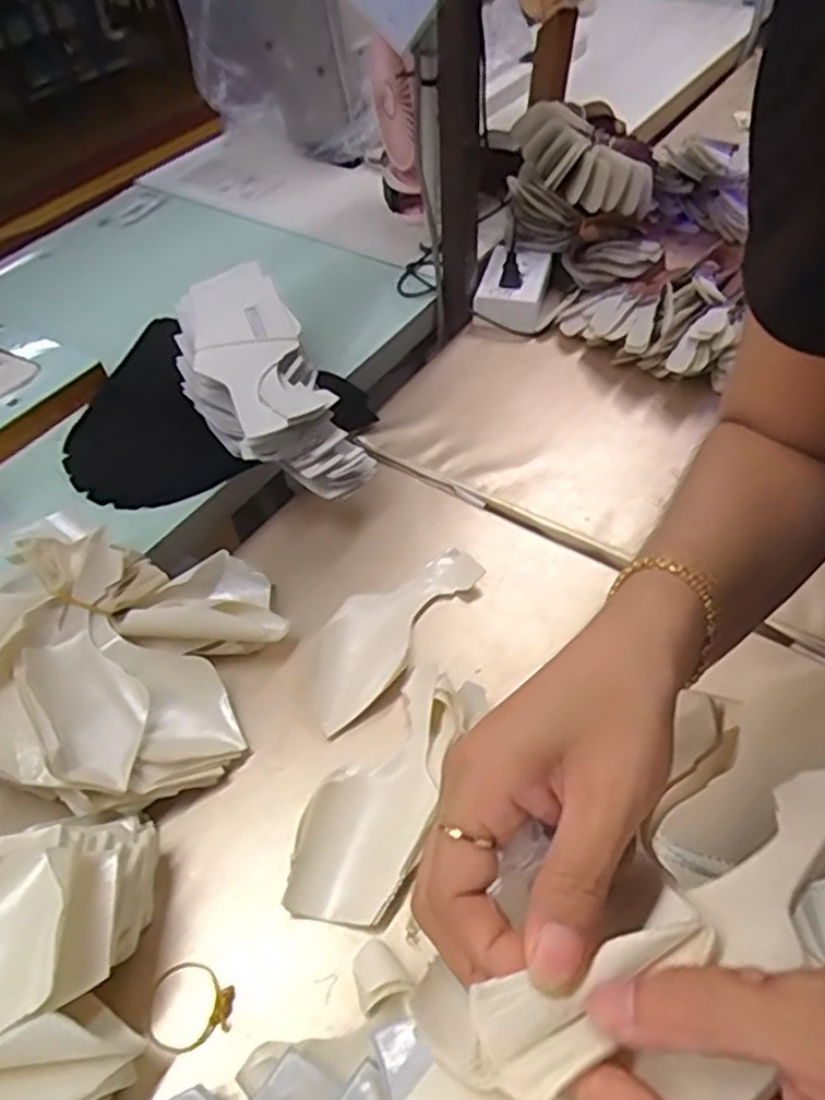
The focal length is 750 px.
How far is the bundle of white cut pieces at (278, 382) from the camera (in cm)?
65.6
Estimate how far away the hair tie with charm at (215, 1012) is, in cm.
43.4
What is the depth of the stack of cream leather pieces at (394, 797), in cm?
50.5
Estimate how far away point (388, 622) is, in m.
0.587
